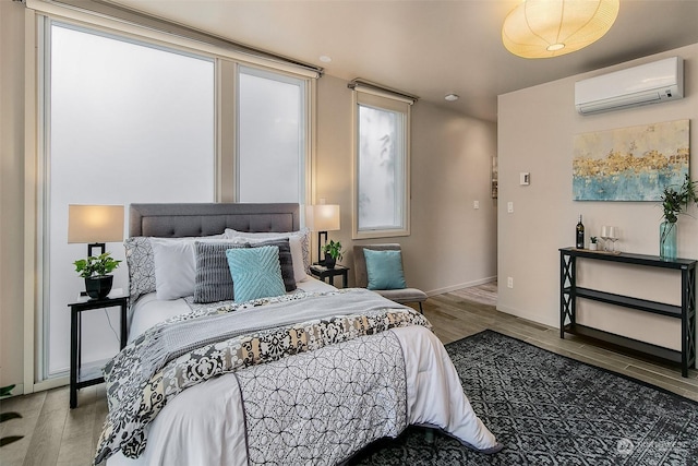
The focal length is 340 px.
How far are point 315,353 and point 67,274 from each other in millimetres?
2175

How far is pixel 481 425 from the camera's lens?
1.77 metres

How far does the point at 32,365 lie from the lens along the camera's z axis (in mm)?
2338

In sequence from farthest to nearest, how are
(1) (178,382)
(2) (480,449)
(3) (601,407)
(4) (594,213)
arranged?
(4) (594,213)
(3) (601,407)
(2) (480,449)
(1) (178,382)

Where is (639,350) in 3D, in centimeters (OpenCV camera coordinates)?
(252, 102, 290)

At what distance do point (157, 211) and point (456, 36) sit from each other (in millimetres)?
2853

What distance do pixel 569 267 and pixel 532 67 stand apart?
2.10 m

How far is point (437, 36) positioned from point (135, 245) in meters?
2.91

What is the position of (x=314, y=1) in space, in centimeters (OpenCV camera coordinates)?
(-24, -163, 236)

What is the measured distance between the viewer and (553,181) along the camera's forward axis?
369cm

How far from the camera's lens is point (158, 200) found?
279 cm

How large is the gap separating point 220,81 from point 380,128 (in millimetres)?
2028

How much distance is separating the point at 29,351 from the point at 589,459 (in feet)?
11.6

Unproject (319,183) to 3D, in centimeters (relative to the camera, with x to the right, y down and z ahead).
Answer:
(-33, -54, 366)

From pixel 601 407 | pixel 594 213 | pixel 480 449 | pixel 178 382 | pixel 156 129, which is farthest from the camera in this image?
pixel 594 213

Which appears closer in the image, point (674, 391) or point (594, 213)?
point (674, 391)

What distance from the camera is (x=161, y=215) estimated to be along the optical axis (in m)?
2.70

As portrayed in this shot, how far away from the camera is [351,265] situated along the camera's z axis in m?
3.98

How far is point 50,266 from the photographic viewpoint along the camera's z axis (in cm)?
241

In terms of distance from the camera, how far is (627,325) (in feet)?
10.6

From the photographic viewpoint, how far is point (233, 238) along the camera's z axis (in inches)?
107

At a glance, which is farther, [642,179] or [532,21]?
[642,179]

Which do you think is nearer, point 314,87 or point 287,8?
point 287,8
